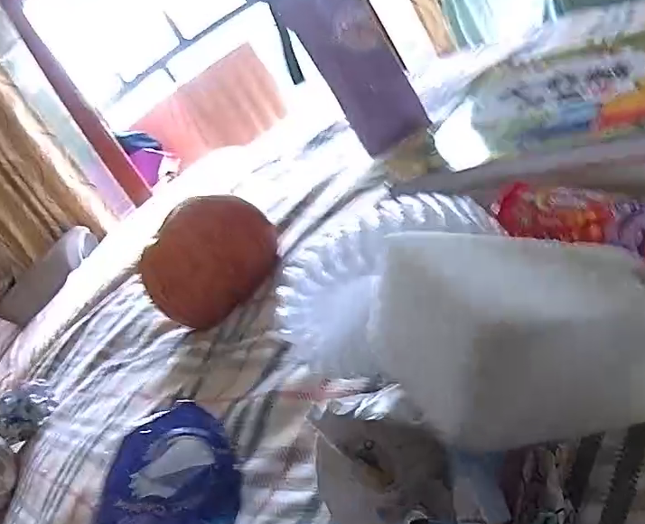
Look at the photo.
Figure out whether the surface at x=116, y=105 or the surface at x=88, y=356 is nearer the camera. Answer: surface at x=88, y=356
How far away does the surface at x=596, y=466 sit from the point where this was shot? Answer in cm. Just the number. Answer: 12.0
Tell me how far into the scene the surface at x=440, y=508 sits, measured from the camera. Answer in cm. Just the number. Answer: 10.7
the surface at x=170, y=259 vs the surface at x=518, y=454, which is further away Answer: surface at x=170, y=259
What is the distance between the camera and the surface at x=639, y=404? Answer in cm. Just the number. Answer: 9.9
